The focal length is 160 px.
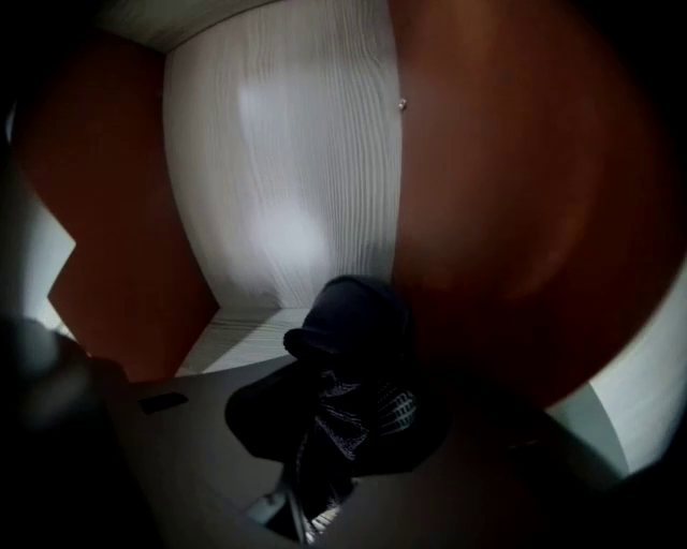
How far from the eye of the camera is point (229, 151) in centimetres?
9.3

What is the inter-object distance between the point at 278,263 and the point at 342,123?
0.126 metres

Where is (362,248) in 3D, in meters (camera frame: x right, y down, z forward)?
(0.018, -0.021, 0.140)

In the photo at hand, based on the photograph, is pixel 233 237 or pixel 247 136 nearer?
pixel 247 136

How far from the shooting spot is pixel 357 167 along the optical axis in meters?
0.106

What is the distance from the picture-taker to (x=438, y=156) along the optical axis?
0.061 metres

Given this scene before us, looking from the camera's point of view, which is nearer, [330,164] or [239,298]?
[330,164]

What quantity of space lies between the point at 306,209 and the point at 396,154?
8.0cm

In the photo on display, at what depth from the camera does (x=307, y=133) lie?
9.2cm

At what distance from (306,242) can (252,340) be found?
10.5 centimetres

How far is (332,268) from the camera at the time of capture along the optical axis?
0.149 meters

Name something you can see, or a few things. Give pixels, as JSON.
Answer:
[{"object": "dark cloth", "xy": [349, 328]}]

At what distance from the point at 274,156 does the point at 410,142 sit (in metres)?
0.095

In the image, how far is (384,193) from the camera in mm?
116

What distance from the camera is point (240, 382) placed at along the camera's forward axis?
0.113 meters

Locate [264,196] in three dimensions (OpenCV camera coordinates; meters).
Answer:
(-0.061, -0.060, 0.115)

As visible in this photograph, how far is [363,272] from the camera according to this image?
0.153 meters

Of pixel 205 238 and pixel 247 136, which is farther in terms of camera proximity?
pixel 205 238
